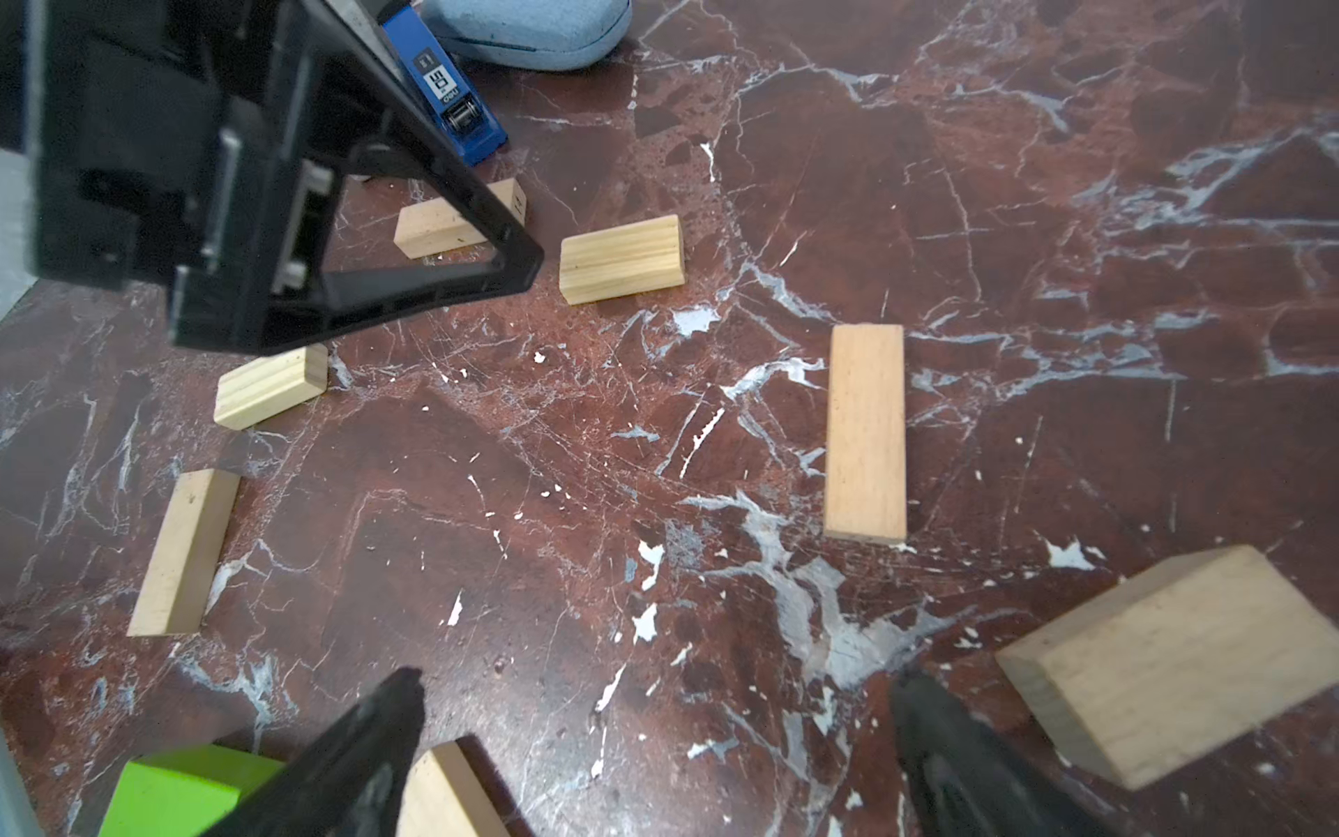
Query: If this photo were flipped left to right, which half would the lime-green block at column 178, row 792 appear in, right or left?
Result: right
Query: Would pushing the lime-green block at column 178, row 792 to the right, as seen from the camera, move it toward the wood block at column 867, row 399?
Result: yes
